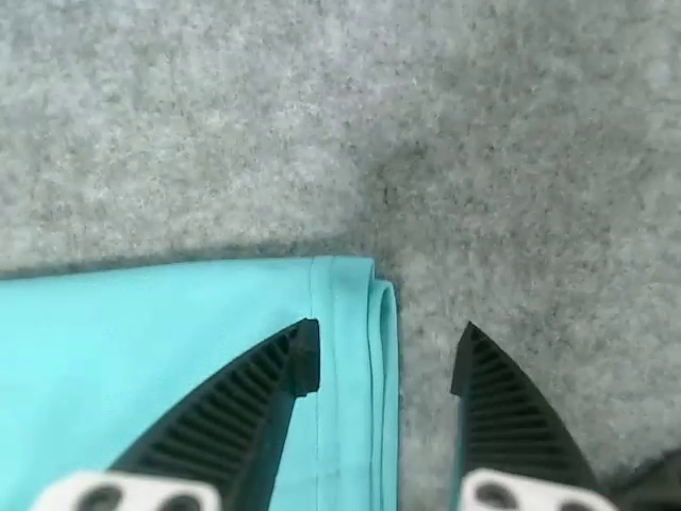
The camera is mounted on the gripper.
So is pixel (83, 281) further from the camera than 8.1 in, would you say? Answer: No.
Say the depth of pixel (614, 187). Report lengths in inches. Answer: The camera is 6.1 in from pixel (614, 187).
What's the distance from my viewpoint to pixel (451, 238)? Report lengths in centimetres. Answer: 15.8 cm from the camera.
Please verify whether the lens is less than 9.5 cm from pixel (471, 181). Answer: No.
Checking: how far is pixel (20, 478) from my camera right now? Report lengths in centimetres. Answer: Its depth is about 16.5 cm.
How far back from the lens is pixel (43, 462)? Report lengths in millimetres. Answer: Pixel (43, 462) sits about 165 mm away.
